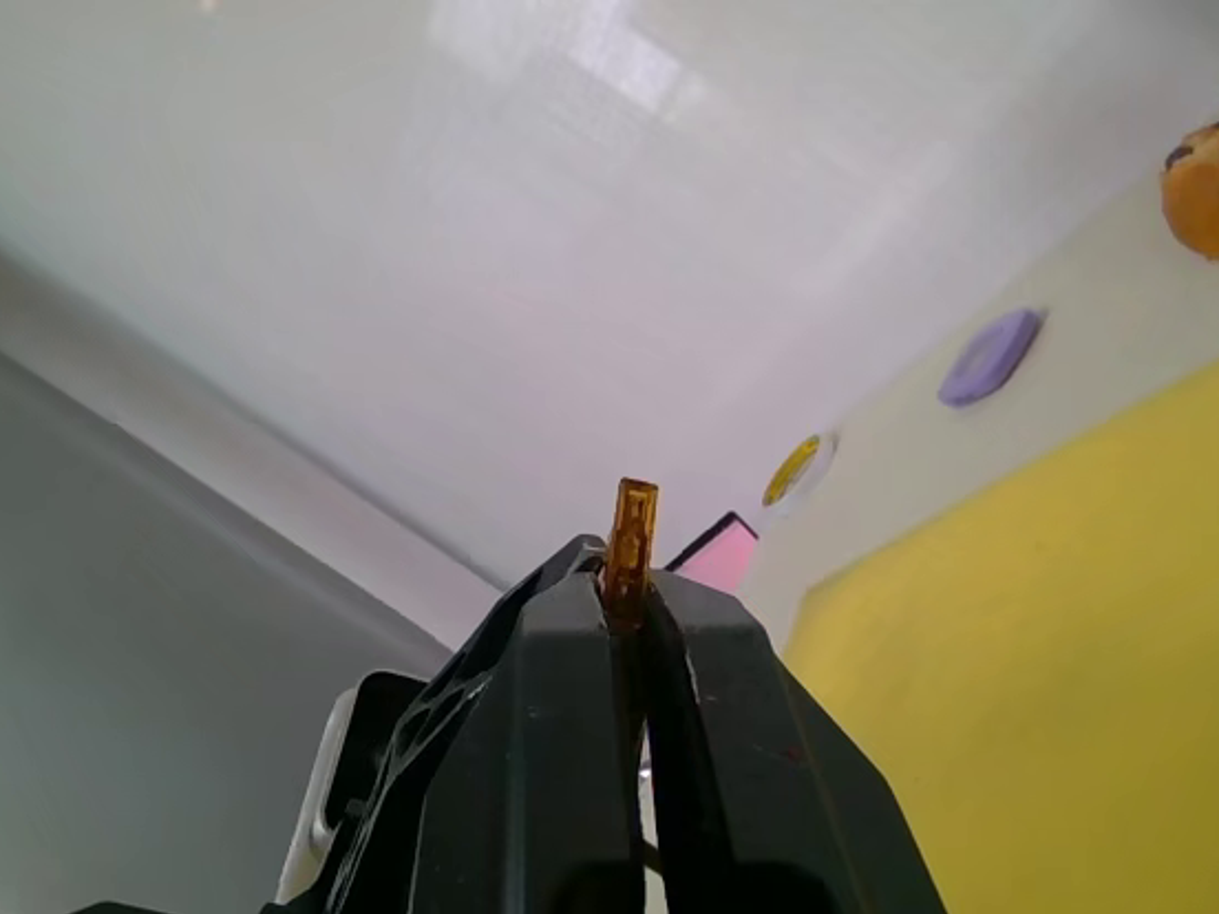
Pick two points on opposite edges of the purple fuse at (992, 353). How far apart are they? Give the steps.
Real size: about 7.0 cm
Opposite edges: (958, 404), (1023, 310)
Size in the image = sqrt((1023 - 958)^2 + (404 - 310)^2) = 114 px
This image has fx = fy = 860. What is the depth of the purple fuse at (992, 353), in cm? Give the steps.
Depth = focal length * real size / size in the image = 860 * 7.0 / 114 = 52.8 cm
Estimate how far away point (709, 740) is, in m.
0.07
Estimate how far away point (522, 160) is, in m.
0.79
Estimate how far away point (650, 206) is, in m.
0.77
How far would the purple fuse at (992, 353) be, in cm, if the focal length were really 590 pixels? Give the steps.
Depth = focal length * real size / size in the image = 590 * 7.0 / 114 = 36.2 cm
